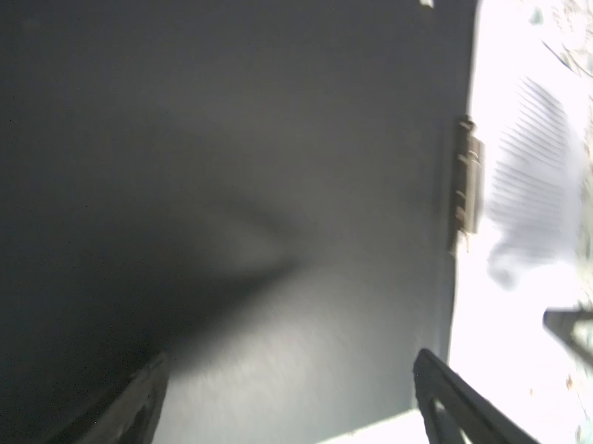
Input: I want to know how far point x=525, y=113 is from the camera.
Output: Approx. 0.246 m
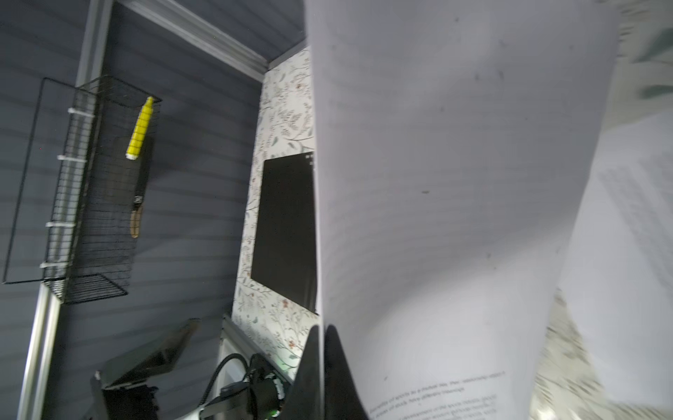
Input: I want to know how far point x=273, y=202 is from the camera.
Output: Approx. 0.601 m
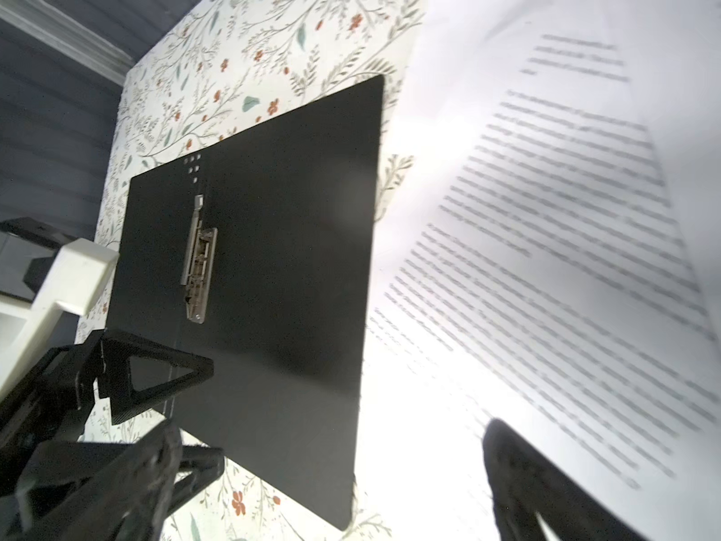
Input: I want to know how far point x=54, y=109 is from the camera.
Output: Approx. 0.540 m
